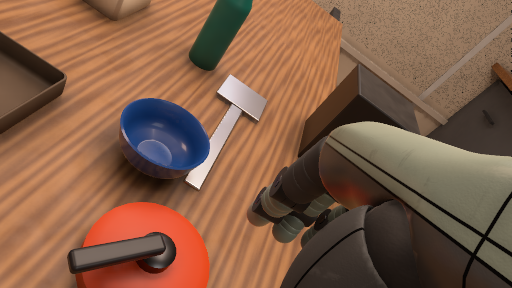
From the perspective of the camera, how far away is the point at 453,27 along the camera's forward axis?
2590 mm

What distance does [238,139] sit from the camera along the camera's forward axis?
1.846 feet

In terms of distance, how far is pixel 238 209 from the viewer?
1.526ft

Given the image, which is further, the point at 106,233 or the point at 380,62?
the point at 380,62

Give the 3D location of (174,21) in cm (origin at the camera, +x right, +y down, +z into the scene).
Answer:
(-16.2, -24.3, 69.6)

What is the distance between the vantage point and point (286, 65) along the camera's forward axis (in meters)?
0.858

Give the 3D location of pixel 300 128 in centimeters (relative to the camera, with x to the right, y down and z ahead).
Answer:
(8.8, -3.1, 69.5)

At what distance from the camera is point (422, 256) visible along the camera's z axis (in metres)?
0.075

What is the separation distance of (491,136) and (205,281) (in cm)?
266.9

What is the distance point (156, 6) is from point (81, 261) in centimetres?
56.5

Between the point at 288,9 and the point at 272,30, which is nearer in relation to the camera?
the point at 272,30

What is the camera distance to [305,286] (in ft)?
0.307

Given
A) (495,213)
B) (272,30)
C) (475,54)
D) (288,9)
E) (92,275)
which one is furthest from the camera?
(475,54)

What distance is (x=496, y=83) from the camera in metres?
2.705

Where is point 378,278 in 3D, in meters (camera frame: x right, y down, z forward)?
(0.029, 0.032, 0.083)

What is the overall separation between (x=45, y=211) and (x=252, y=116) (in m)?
0.360

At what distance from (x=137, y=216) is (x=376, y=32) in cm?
277.1

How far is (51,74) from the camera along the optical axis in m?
0.415

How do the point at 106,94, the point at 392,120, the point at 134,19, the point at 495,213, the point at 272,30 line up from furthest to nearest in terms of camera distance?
the point at 272,30
the point at 134,19
the point at 392,120
the point at 106,94
the point at 495,213

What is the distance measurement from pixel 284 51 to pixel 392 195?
0.855 meters

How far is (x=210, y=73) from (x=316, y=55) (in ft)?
1.567

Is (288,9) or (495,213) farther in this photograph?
(288,9)

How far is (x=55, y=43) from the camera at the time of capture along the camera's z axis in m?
0.478
